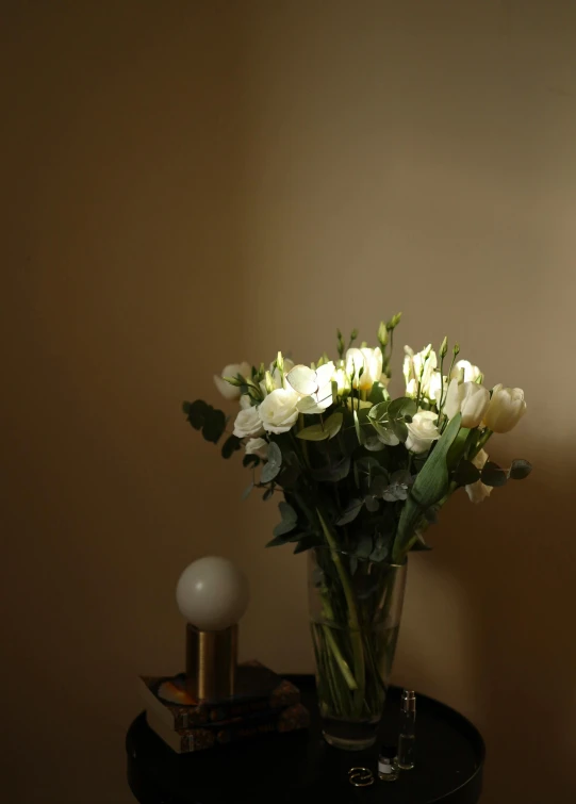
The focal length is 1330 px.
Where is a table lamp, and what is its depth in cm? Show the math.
Position in the image: (212, 624)
Edges: (211, 700), (213, 556)
Size in the image = sqrt((213 - 211)**2 + (700 - 556)**2) = 144 px
Actual size ~ 18.4 cm
Depth = focal length * actual size / size in the image = 1330 * 18.4 / 144 = 169.9 cm
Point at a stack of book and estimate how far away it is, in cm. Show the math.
Position in the image: (227, 715)
Edges: (146, 715), (303, 706)
Size in the image = sqrt((303 - 146)**2 + (715 - 706)**2) = 157 px
Actual size ~ 20.3 cm
Depth = focal length * actual size / size in the image = 1330 * 20.3 / 157 = 172.0 cm
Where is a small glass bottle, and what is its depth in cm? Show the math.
Position in the image: (407, 732)
Edges: (405, 770), (410, 690)
Size in the image = sqrt((410 - 405)**2 + (770 - 690)**2) = 80 px
Actual size ~ 10.0 cm
Depth = focal length * actual size / size in the image = 1330 * 10.0 / 80 = 166.2 cm
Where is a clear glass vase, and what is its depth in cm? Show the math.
Position in the image: (354, 641)
Edges: (351, 750), (354, 556)
Size in the image = sqrt((354 - 351)**2 + (750 - 556)**2) = 194 px
Actual size ~ 24.5 cm
Depth = focal length * actual size / size in the image = 1330 * 24.5 / 194 = 168.0 cm
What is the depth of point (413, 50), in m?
1.940
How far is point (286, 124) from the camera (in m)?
1.987
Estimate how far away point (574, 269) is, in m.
1.887
